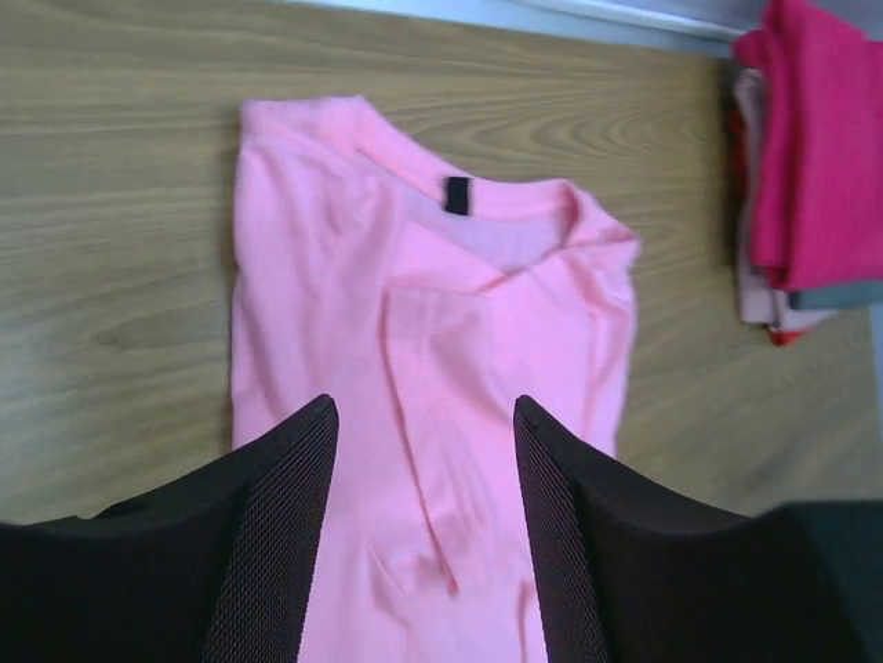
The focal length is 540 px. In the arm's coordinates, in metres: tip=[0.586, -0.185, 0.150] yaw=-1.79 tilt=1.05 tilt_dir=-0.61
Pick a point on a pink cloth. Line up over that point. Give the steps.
Pink cloth: at (415, 311)
Where the gripper would land: (289, 392)
Offset right in the image ~ 0.068 m
Offset up in the image ~ 0.041 m
Image right, in the arm's axes = (cos(yaw), sin(yaw)) = (cos(-1.79), sin(-1.79)) = (-0.217, -0.976)
Image up, in the arm's axes = (-sin(yaw), cos(yaw)) = (0.976, -0.217)
Move = offset right * image right + offset up * image up = 0.068 * (-0.217, -0.976) + 0.041 * (0.976, -0.217) = (0.025, -0.075) m
New position = tip + move = (0.586, -0.185) + (0.025, -0.075) = (0.611, -0.260) m
Distance to move = sqrt(0.025**2 + (-0.075)**2) = 0.079 m
Lined up before the move (within 0.02 m)? 0.079 >= 0.02, so no
